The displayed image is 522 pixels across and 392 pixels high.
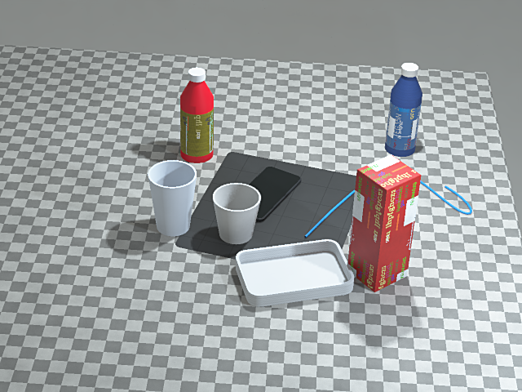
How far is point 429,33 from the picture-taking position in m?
4.165

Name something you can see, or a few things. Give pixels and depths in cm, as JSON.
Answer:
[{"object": "box", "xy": [382, 222], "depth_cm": 175.6}]

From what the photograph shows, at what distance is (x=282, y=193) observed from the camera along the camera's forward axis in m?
2.036

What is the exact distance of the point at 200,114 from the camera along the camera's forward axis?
2059mm

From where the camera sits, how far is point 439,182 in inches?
82.51

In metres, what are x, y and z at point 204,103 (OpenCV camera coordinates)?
(-0.101, -0.166, 2.051)

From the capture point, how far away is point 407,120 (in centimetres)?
211.2

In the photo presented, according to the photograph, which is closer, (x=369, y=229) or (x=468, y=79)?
(x=369, y=229)

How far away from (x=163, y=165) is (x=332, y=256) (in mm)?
321

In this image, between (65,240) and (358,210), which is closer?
(358,210)

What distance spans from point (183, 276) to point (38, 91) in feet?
2.128

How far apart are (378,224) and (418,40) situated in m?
2.460

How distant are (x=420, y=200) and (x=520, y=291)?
0.910 ft

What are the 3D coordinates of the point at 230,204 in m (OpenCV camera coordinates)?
(-0.052, 0.015, 1.951)

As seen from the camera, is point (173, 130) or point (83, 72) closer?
point (173, 130)

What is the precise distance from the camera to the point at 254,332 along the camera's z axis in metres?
1.755

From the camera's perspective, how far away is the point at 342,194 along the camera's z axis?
2.054 m

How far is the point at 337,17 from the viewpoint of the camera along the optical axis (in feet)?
13.928
